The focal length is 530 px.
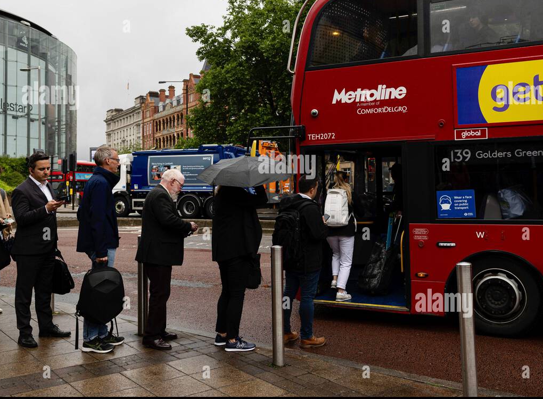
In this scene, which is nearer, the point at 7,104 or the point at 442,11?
the point at 442,11

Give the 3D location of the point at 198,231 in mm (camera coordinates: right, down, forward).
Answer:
(-2921, 1273, 21513)

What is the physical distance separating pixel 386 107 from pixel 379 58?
60cm

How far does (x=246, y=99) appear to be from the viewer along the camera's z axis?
29.4 m

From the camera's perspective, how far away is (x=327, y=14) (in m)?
6.59

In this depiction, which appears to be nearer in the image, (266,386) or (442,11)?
(266,386)

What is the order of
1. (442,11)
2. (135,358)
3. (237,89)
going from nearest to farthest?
(135,358) < (442,11) < (237,89)

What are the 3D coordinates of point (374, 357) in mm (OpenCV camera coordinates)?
(1005, 1537, 5169)

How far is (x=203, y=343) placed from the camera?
5382mm

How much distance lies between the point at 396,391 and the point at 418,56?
3748 millimetres

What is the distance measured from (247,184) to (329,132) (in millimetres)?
2127

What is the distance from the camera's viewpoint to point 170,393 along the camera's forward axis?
3.92 m

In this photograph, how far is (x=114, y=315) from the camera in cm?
490

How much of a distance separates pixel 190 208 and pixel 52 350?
63.9ft

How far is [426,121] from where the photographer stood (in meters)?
5.96

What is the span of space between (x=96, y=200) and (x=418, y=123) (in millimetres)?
3582

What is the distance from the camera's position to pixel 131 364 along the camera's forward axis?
15.2 feet

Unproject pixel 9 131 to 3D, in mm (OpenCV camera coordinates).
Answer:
(-23247, -6036, 47696)

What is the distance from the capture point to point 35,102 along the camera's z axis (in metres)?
49.8

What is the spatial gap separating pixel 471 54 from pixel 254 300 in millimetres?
4568

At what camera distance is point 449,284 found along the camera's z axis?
234 inches

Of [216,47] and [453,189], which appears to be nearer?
[453,189]
